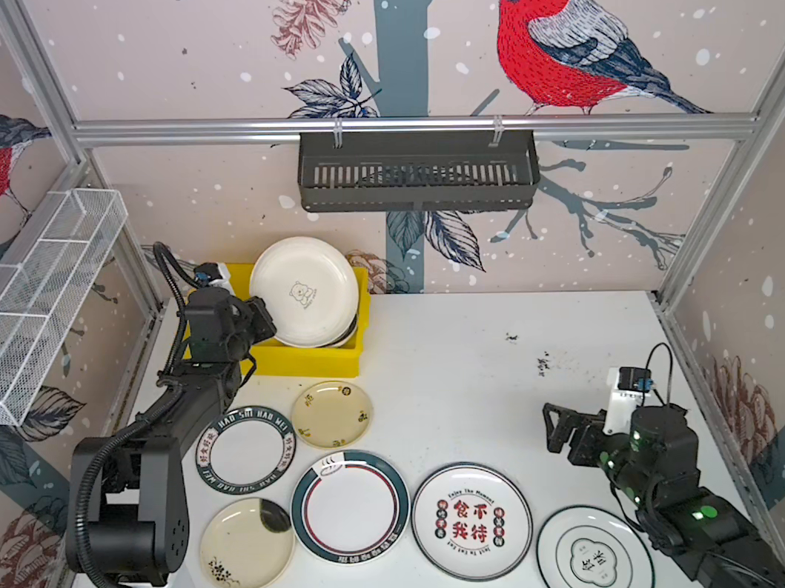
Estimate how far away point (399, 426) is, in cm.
101.7
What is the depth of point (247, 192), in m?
1.090
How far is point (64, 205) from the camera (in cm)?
91.0
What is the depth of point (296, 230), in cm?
113.5
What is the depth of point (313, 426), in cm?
102.1
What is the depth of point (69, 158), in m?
0.982
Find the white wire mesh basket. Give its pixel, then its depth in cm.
(41, 290), 82.7 cm
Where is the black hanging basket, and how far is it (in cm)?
(419, 171), 108.6 cm
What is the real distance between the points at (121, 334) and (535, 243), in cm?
94.0
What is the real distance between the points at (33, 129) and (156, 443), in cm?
69.9
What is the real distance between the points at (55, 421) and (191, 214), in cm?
47.6
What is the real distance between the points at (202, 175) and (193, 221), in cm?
11.8
